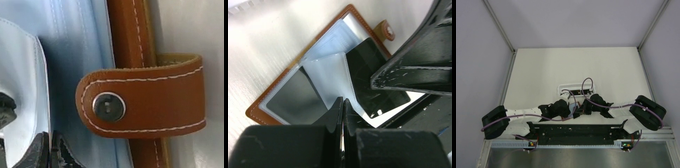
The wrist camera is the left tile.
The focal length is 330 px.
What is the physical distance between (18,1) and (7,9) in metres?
0.010

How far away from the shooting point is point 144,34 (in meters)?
0.111

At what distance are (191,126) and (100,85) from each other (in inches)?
1.17

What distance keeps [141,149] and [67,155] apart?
0.110 ft

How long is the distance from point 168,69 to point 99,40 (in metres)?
0.037

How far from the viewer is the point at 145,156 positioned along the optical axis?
0.131 m

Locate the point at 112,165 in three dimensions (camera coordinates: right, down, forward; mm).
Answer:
(0, 35, 143)

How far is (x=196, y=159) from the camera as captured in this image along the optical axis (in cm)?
11.8

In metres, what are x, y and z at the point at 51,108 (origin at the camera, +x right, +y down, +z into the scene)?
(-0.029, 0.012, 0.154)

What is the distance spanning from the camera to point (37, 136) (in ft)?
0.431

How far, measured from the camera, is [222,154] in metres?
0.110

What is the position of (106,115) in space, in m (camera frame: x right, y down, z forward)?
(-0.002, 0.010, 0.101)

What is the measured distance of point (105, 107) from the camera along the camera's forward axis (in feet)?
0.330

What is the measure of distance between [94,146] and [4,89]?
7.0 centimetres

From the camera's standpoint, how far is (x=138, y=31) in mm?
112

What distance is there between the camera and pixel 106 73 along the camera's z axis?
98 millimetres

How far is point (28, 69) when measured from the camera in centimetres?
16.1

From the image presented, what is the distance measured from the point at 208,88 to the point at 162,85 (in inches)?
0.65
